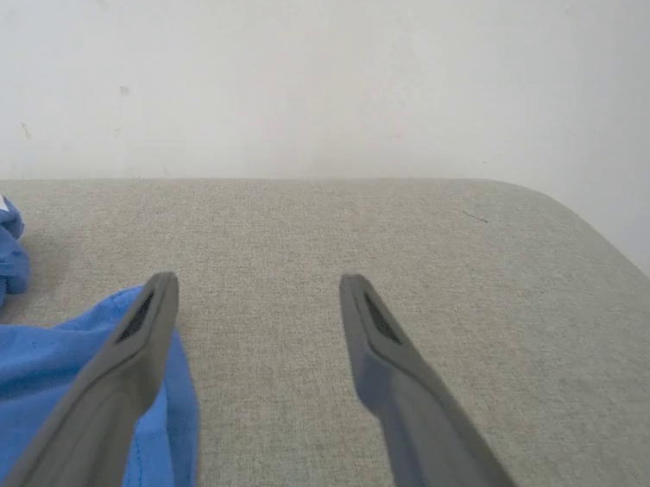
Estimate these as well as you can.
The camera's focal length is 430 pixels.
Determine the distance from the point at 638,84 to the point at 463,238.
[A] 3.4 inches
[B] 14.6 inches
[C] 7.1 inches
B
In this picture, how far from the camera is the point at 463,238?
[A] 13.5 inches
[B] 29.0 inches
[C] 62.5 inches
A
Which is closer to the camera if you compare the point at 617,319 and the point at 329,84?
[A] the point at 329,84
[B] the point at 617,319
B
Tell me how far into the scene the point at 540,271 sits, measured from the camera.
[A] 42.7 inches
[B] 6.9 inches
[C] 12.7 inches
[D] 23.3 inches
C
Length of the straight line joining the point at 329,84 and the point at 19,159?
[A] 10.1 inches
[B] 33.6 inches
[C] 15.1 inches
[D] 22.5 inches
C
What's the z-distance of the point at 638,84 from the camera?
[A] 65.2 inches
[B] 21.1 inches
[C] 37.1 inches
B
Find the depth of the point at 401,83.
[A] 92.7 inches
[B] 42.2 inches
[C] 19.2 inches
C
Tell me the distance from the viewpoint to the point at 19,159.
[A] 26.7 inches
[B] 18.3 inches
B
